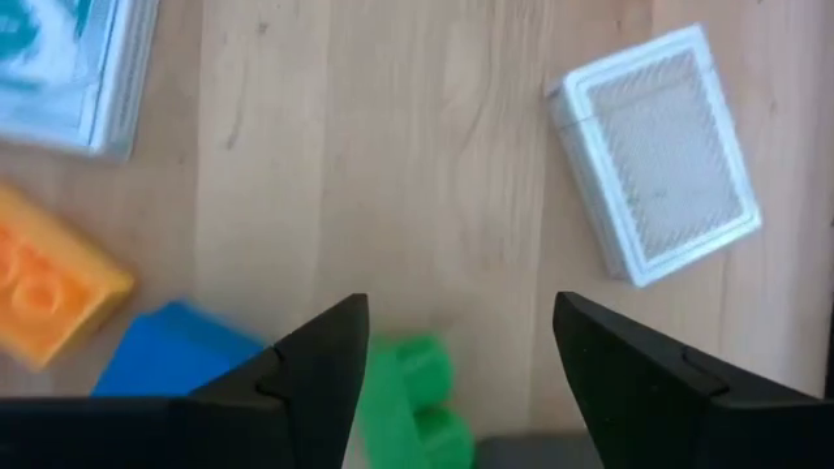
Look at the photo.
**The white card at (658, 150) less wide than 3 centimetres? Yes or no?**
No

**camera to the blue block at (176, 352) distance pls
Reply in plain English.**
From the viewpoint of this photo, the blue block at (176, 352) is 13.2 centimetres away.

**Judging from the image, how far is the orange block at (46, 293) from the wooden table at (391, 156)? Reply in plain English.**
The Euclidean distance from the orange block at (46, 293) to the wooden table at (391, 156) measures 12.6 centimetres.

